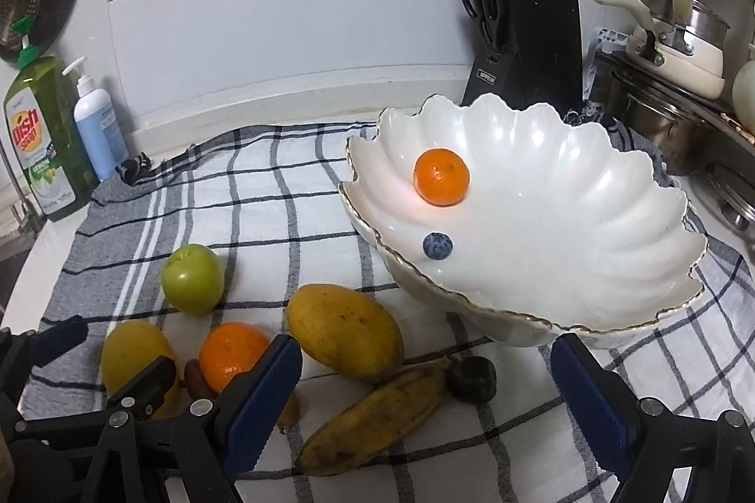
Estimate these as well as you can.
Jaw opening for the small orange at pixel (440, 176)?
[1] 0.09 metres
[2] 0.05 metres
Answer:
[2]
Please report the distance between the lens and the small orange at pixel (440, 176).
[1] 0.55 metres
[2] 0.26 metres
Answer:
[2]
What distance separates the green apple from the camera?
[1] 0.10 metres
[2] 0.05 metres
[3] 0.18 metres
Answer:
[3]
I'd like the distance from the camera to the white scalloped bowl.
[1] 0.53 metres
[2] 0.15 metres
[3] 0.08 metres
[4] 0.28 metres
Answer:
[4]
